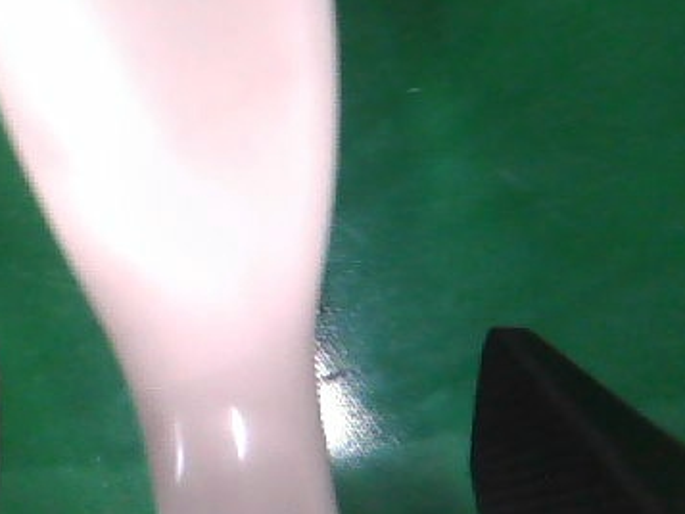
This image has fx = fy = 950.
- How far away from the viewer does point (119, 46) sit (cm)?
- 10 cm
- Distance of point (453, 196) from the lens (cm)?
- 18 cm
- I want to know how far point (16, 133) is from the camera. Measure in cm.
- 12 cm
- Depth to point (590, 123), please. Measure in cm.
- 18 cm
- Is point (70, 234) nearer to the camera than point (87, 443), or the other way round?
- point (70, 234)
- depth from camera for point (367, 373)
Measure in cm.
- 20 cm
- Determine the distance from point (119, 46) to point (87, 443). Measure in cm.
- 12 cm
